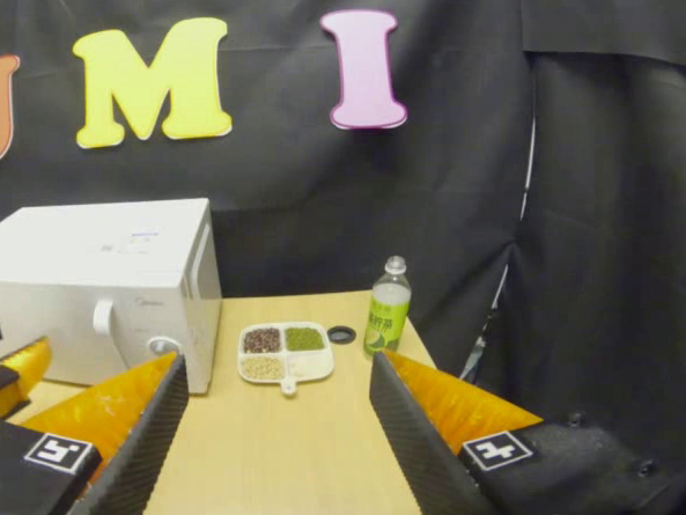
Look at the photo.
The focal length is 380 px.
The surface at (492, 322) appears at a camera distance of 1.149 m.
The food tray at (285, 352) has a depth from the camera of 0.627 m.
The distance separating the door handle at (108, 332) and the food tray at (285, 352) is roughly 0.321 m.
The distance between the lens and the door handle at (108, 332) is 0.374 m.
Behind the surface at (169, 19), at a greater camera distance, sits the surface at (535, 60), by 0.149 m.
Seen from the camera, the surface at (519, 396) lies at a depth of 1.014 m.
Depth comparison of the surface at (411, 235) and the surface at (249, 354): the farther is the surface at (411, 235).
